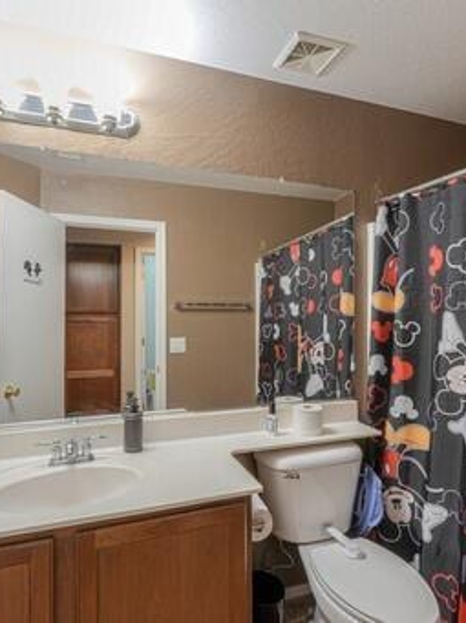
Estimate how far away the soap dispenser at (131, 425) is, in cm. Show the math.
Opposite edges: (132, 390), (133, 453)
Real size ≈ 22.9 cm
Size in the image = √((133 - 132)² + (453 - 390)²) = 63 px
Focal length ≈ 420 px
Depth = focal length · real size / size in the image = 420 · 22.9 / 63 = 152.7 cm
